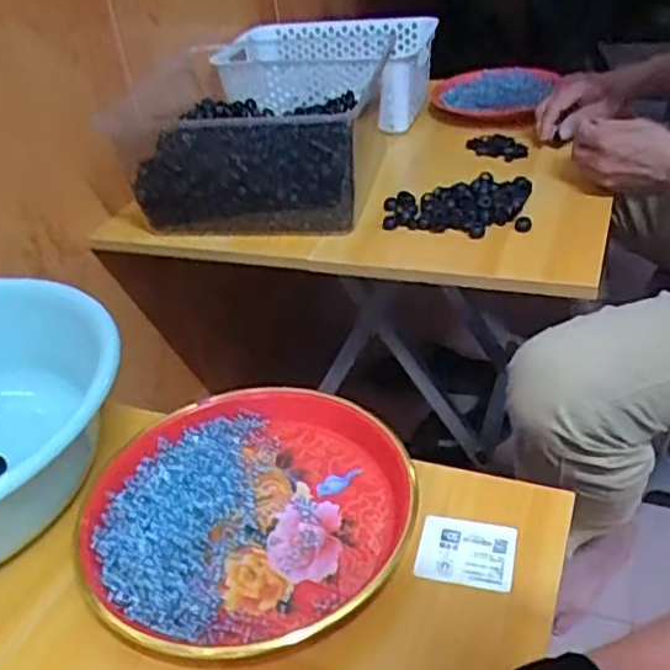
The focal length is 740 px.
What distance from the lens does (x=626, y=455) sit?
0.680m

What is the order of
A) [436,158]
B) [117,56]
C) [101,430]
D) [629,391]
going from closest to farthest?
[101,430]
[629,391]
[117,56]
[436,158]

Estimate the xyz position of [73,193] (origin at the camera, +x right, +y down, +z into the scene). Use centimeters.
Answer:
(-29.9, -16.1, 84.4)

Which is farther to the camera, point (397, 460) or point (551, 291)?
point (551, 291)

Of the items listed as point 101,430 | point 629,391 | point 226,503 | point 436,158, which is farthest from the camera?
point 436,158

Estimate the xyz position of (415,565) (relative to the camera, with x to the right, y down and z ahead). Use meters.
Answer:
(0.050, 0.143, 0.456)

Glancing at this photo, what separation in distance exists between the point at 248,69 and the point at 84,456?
63.9 cm

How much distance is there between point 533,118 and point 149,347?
580mm

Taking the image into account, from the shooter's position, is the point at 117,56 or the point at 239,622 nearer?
the point at 239,622

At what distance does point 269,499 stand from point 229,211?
1.292 feet

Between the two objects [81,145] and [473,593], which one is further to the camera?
[81,145]

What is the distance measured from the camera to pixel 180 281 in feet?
3.527

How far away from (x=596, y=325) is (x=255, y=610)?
16.32 inches

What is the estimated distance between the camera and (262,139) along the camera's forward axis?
80.0 cm

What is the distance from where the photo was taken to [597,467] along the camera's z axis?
0.674 metres

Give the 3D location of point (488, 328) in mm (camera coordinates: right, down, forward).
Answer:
(246, -11, 1186)

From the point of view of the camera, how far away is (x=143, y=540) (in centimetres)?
46.5

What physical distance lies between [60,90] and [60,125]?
0.118 ft

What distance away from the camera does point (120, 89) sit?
898mm

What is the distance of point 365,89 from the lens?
0.965m

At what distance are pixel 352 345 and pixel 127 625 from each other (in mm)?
689

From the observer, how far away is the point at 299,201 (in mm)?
775

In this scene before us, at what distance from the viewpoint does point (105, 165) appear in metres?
0.845
